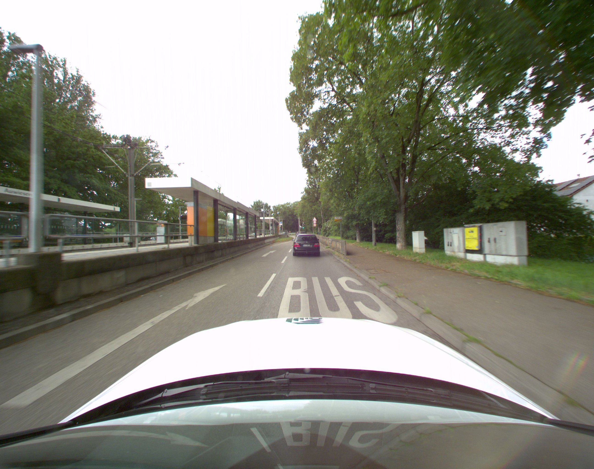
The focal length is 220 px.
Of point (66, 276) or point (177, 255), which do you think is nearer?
point (66, 276)

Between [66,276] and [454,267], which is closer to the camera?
[66,276]

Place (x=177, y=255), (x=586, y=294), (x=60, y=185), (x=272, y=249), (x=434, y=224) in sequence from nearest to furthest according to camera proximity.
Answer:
(x=586, y=294)
(x=177, y=255)
(x=434, y=224)
(x=272, y=249)
(x=60, y=185)

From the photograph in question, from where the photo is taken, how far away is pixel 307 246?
1341cm

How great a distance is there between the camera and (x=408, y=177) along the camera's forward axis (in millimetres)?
12714

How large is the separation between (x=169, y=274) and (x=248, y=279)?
8.59 ft

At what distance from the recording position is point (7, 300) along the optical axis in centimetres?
348

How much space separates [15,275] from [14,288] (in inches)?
7.7

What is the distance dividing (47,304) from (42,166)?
250 cm

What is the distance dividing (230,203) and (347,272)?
934 centimetres

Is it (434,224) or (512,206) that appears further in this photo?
(434,224)

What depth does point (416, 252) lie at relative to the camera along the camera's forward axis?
432 inches

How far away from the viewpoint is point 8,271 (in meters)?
3.42

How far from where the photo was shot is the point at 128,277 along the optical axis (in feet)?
19.4

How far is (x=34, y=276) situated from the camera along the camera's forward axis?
3764mm

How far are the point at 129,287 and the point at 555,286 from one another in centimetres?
959

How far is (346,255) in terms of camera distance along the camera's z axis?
1286cm

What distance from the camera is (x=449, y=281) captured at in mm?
5684

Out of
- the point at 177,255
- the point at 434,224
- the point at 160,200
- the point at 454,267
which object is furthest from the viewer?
the point at 160,200

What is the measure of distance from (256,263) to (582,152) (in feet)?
38.2

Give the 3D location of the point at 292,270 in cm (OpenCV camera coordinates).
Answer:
(-36, 152, 923)

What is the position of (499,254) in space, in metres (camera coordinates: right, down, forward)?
(6.77, 0.73, 7.57)

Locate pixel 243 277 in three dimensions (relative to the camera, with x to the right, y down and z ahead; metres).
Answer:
(-1.98, 1.52, 7.67)
